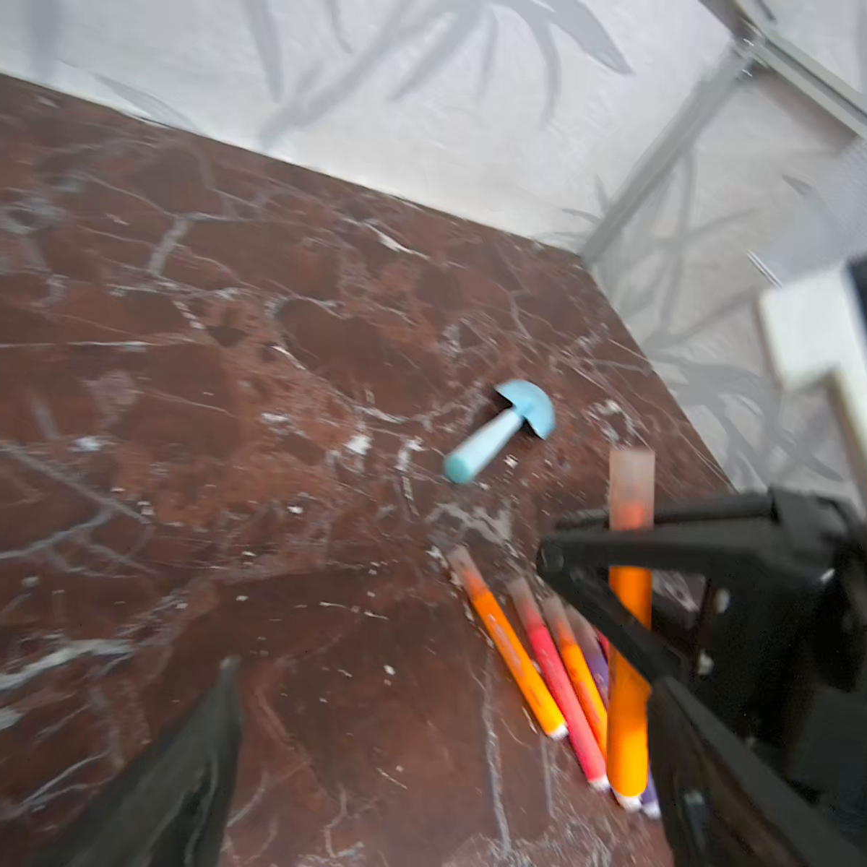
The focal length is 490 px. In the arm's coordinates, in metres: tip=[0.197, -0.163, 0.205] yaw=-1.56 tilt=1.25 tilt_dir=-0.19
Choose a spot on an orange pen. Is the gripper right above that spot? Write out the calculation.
Orange pen: at (463, 567)
Spot straight below the gripper: (223, 822)
Offset right in the picture ≈ 0.128 m
Offset up in the picture ≈ 0.145 m
Picture right, in the arm's axes = (cos(yaw), sin(yaw)) = (cos(-1.56), sin(-1.56)) = (0.011, -1.000)
Picture up, in the arm's axes = (-sin(yaw), cos(yaw)) = (1.000, 0.011)
Move = offset right * picture right + offset up * picture up = 0.128 * (0.011, -1.000) + 0.145 * (1.000, 0.011) = (0.146, -0.126) m
Target = tip + move = (0.197, -0.163) + (0.146, -0.126) = (0.343, -0.289) m
Length of the move = sqrt(0.146^2 + (-0.126)^2) = 0.193 m
Lined up (within 0.02 m)? 0.193 >= 0.02, so no
